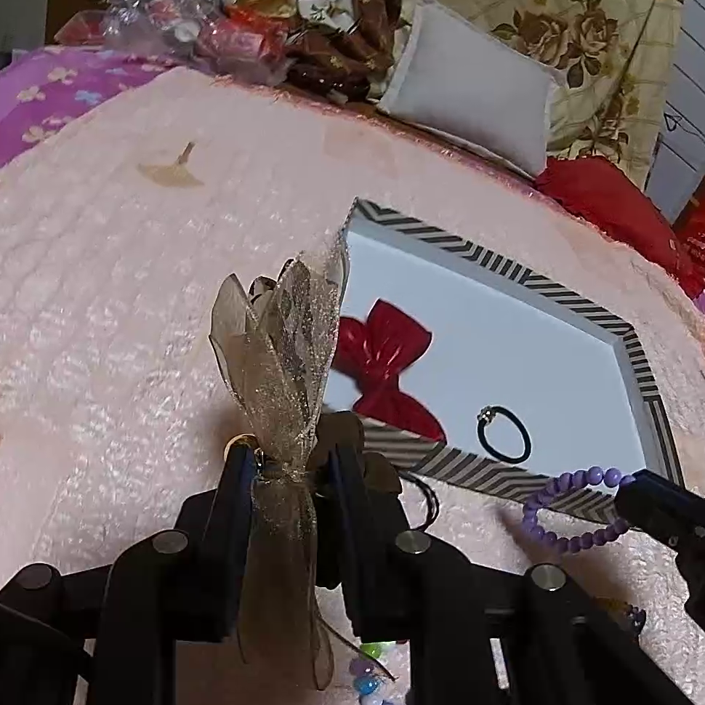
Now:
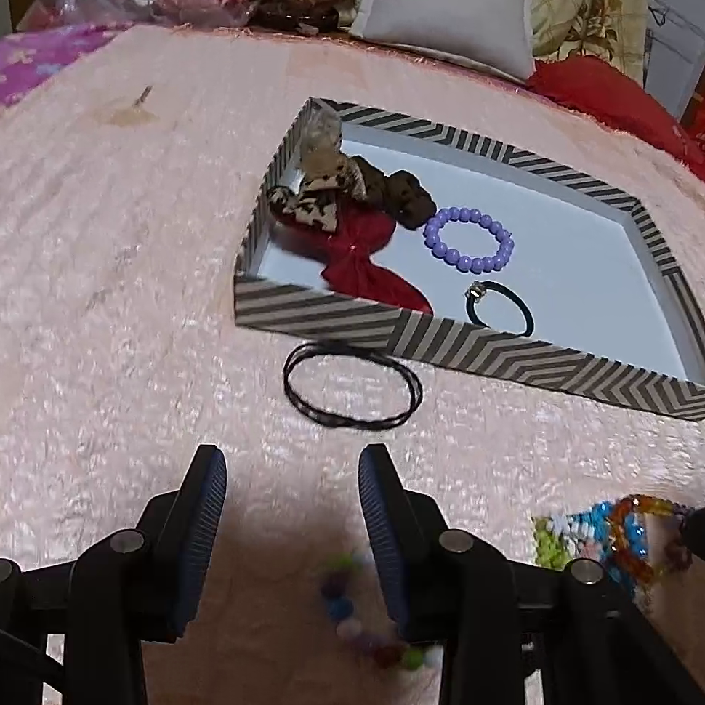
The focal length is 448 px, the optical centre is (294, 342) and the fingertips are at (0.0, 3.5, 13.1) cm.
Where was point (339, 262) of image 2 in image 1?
[373, 391]
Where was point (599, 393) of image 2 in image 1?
[578, 512]
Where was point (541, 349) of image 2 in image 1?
[539, 480]
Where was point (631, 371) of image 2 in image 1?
[608, 499]
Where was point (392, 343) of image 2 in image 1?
[418, 466]
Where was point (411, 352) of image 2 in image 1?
[433, 473]
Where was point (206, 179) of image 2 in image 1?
[253, 268]
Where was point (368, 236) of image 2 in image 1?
[398, 363]
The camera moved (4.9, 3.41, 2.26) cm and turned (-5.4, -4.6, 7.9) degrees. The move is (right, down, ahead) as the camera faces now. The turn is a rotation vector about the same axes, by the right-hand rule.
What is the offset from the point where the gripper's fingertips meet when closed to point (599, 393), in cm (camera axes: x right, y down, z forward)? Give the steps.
Same point in image 1: (578, 512)
Lens distortion: too large to triangulate
Depth ≈ 21.2 cm
Right of the camera ≈ 17.5 cm
Down from the camera ≈ 2.9 cm
Offset = (right, down, depth) − fingertips = (17.5, 2.9, 21.2) − (0.0, 3.5, 13.1) = (17.5, -0.6, 8.1) cm
Between the fingers? no
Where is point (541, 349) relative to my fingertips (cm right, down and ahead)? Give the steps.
Same point in image 1: (539, 480)
Lens distortion: too large to triangulate
Depth ≈ 19.4 cm
Right of the camera ≈ 12.0 cm
Down from the camera ≈ 0.4 cm
Offset = (right, down, depth) − fingertips = (12.0, 0.4, 19.4) − (0.0, 3.5, 13.1) = (12.0, -3.1, 6.3) cm
Between the fingers? no
